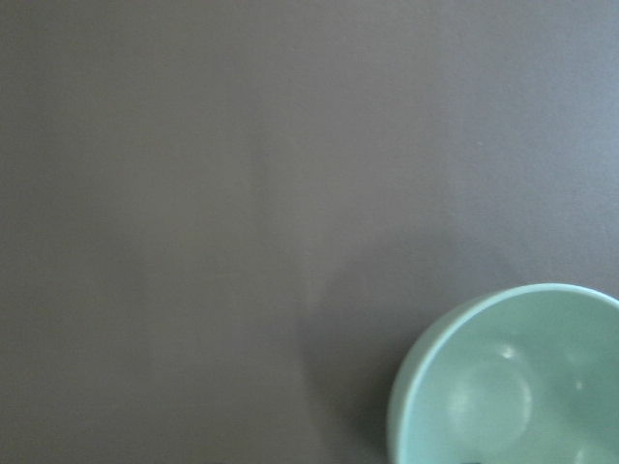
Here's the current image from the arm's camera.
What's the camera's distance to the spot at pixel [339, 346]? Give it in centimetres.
21 centimetres

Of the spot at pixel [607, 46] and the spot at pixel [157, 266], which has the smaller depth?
the spot at pixel [157, 266]

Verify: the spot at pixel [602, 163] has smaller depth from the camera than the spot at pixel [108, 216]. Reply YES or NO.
NO

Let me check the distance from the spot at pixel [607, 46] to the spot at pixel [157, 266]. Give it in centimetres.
26 centimetres

